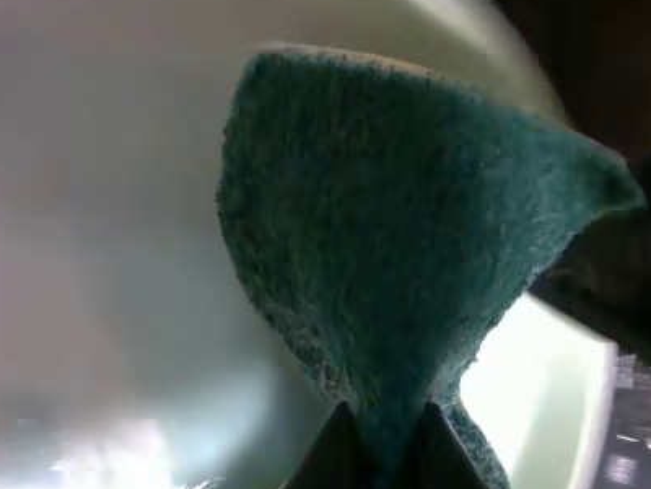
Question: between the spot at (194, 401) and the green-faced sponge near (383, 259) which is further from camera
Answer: spot at (194, 401)

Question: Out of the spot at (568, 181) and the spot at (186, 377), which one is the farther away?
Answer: spot at (186, 377)

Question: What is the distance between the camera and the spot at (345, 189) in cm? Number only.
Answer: 8.5

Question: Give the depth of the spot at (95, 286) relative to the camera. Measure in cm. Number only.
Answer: 10.4

